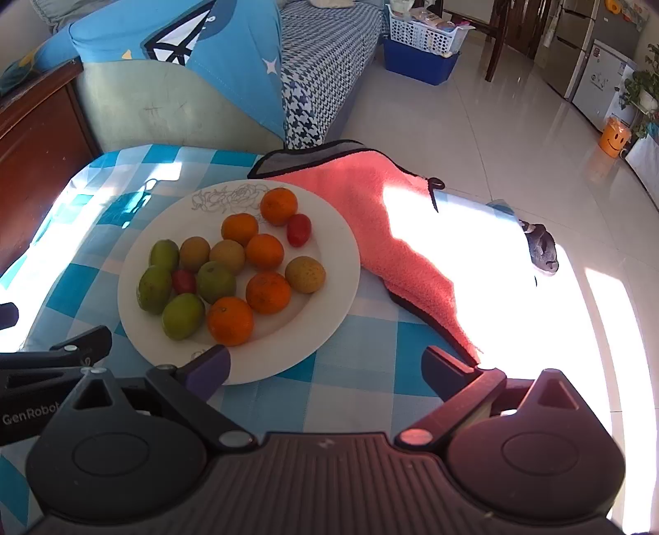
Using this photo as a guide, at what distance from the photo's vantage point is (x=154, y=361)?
0.183 m

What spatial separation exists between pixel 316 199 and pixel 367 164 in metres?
0.061

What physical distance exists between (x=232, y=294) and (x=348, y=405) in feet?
0.367

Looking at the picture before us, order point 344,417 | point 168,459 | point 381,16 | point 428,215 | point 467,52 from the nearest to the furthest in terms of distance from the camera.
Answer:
1. point 168,459
2. point 344,417
3. point 428,215
4. point 381,16
5. point 467,52

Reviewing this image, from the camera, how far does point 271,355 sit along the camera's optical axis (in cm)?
19.5

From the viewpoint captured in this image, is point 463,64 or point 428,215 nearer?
point 428,215

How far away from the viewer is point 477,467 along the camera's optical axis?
44 millimetres

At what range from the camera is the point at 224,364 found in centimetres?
11.5

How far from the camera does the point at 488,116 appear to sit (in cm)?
119.3

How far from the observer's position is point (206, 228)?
0.880 ft

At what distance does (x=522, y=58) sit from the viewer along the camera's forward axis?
248.1 centimetres

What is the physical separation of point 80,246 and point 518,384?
1.271ft

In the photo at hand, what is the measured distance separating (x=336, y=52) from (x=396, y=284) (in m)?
0.676

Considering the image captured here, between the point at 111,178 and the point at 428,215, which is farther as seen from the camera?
the point at 111,178

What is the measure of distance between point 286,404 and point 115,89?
438 mm

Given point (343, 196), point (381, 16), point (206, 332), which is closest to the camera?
point (206, 332)

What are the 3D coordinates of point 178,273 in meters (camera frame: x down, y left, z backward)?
(-0.002, 0.113, -0.218)

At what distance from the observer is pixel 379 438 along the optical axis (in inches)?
2.22

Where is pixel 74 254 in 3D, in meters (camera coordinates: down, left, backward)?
(-0.024, 0.278, -0.255)

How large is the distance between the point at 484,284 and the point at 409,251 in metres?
0.080

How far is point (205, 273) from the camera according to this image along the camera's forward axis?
204 mm

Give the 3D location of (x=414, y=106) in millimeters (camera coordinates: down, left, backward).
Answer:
(-743, -392, -1152)
